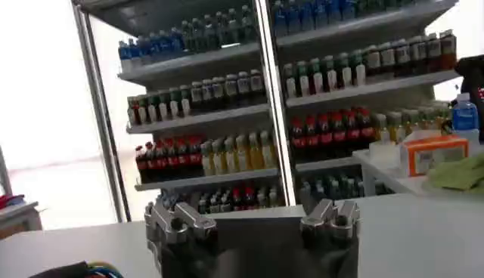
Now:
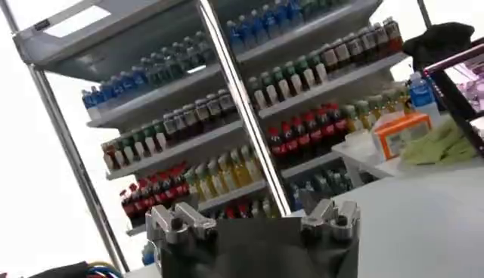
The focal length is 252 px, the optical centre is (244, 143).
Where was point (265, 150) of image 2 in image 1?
[285, 140]
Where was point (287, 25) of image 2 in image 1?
[337, 17]
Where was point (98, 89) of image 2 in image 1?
[135, 43]
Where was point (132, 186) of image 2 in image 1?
[149, 144]
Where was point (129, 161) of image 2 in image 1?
[151, 119]
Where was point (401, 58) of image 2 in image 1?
[449, 77]
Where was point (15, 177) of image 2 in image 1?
[43, 112]
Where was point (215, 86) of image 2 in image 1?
[250, 65]
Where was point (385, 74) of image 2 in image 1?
[426, 90]
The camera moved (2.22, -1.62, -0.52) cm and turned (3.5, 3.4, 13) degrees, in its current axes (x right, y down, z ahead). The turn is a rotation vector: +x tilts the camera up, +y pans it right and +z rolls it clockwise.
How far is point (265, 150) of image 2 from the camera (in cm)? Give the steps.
Same point in image 1: (285, 140)
Lens distortion: small
Corrected for the turn = (285, 140) rotated by (-3.5, -3.4, -13) degrees = (270, 148)
Disparity in x = 270 − 265 = 5 px, too small to triangulate
Depth ≈ 127.9 cm
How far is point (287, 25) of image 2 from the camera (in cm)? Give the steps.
Same point in image 1: (337, 17)
Lens distortion: small
Corrected for the turn = (337, 17) rotated by (-3.5, -3.4, -13) degrees = (291, 22)
Disparity in x = 291 − 287 = 4 px, too small to triangulate
Depth ≈ 141.6 cm
